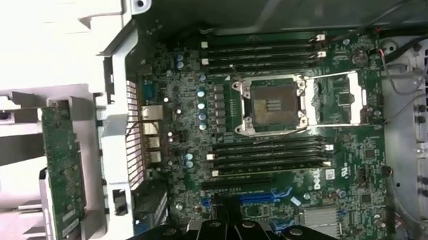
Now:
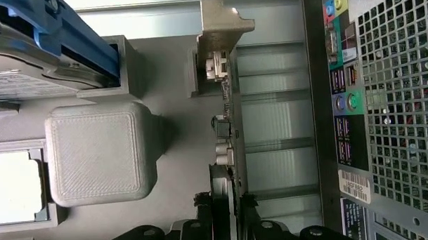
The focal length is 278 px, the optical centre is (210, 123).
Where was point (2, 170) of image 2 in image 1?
out of view
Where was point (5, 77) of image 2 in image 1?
out of view
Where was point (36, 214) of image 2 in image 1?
out of view
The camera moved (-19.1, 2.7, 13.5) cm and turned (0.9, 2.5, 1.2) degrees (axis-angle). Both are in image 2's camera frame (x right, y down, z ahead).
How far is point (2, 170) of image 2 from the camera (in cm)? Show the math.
In image 1: out of view, so can't triangulate
Estimated depth ≈ 19.5 cm
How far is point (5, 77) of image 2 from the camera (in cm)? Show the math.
In image 1: out of view, so can't triangulate
Estimated depth ≈ 11.6 cm
